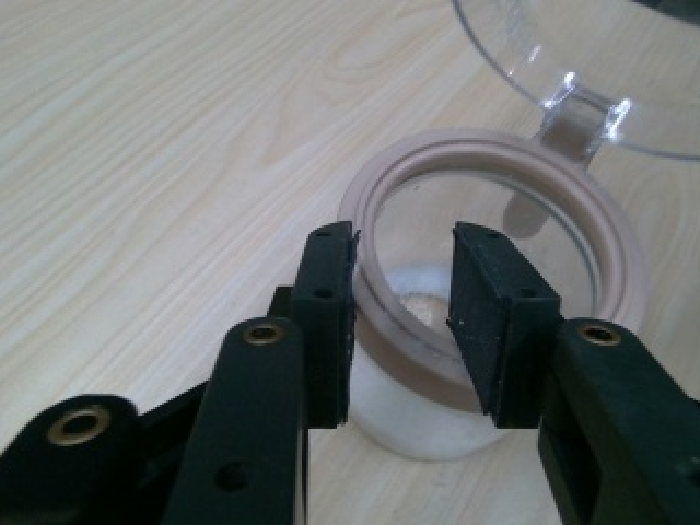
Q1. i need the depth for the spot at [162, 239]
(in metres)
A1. Approximately 0.222 metres.

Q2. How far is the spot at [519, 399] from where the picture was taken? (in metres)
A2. Approximately 0.082 metres.

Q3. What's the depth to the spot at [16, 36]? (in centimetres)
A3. Approximately 29.1 centimetres.

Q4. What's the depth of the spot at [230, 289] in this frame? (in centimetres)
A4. Approximately 21.0 centimetres.

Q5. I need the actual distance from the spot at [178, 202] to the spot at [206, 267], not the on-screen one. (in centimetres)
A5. Approximately 4.1 centimetres.

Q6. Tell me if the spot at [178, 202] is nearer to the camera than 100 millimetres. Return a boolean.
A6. False

